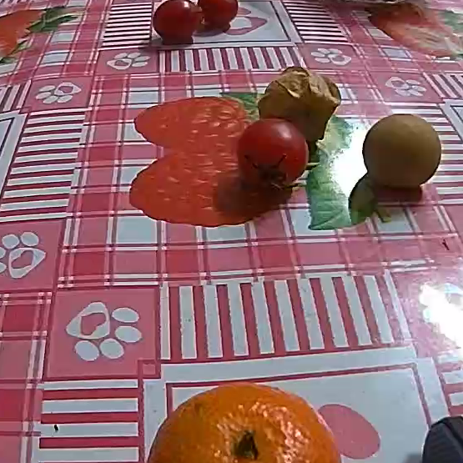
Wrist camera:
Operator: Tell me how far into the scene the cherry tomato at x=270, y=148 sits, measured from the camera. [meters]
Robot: Around 0.151 m.
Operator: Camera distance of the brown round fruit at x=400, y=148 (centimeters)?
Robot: Around 15.2 cm.
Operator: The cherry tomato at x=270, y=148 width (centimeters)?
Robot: Around 2.2 cm.
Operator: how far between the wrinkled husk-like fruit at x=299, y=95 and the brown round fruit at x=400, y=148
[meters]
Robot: Around 0.038 m.
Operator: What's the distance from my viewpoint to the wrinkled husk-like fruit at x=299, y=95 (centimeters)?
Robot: Around 16.2 cm.
